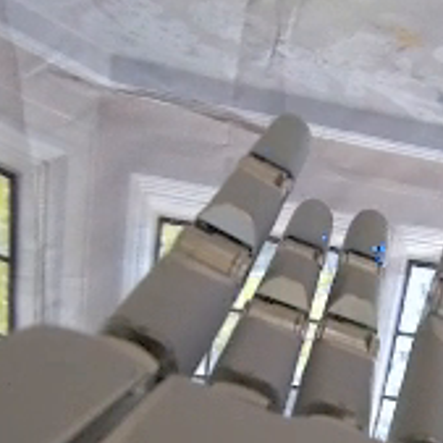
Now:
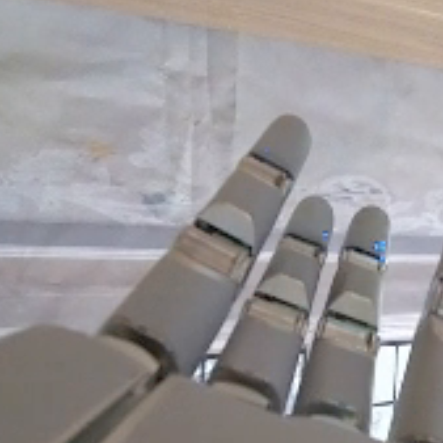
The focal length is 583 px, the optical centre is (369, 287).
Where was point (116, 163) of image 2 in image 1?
[420, 55]
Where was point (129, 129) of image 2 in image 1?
[437, 21]
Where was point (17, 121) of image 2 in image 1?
[338, 0]
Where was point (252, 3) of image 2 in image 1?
out of view
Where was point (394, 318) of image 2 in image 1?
out of view
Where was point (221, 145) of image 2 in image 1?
out of view
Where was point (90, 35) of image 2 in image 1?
out of view
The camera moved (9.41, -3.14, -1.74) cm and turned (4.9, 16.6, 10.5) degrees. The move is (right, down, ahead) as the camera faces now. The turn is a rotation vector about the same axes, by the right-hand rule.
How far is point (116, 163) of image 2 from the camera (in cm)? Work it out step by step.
Same point in image 1: (420, 55)
Lens distortion: small, but non-square pixels can throw off triangulation
Estimated depth ~ 52.7 cm
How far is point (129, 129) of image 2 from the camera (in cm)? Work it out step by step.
Same point in image 1: (437, 21)
Lens distortion: small, but non-square pixels can throw off triangulation
Estimated depth ~ 53.1 cm
